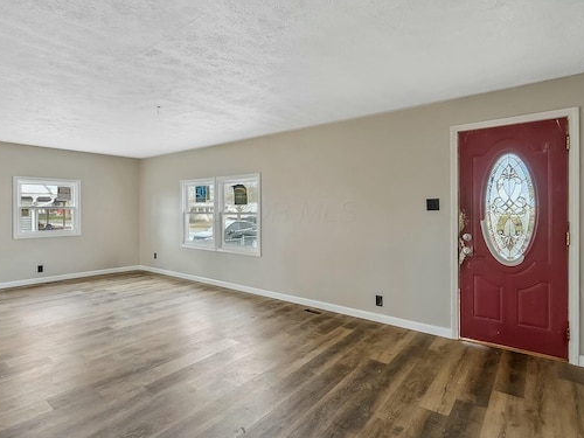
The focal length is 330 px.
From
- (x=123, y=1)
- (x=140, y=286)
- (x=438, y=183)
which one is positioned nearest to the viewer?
(x=123, y=1)

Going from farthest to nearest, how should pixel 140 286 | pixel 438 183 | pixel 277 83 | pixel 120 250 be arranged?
pixel 120 250, pixel 140 286, pixel 438 183, pixel 277 83

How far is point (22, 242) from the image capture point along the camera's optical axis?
18.2 feet

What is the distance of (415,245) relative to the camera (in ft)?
12.2

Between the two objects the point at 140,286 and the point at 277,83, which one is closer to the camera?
the point at 277,83

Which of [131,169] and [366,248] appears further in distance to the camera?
[131,169]

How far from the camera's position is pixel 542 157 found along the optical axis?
3.01 metres

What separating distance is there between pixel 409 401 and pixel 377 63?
251 centimetres

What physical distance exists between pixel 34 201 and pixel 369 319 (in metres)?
6.03

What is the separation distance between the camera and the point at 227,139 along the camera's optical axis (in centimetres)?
522

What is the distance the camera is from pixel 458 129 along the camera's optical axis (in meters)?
3.41

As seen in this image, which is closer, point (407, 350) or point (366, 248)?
point (407, 350)

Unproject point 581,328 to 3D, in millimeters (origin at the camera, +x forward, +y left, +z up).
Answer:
(2899, -2459, -933)

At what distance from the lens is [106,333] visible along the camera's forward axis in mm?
3526

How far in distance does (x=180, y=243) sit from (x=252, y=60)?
4706 millimetres

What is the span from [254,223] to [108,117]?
102 inches

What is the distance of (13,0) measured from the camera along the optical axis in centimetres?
166

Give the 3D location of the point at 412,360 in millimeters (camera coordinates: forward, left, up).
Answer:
(2996, -1074, -1262)

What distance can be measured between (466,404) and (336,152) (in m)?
2.98

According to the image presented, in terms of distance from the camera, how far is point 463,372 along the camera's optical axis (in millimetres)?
2793

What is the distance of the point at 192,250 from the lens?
6178 millimetres

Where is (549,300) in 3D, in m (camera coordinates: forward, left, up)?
(3.02, -2.29, -0.73)

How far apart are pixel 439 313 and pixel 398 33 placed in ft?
9.18
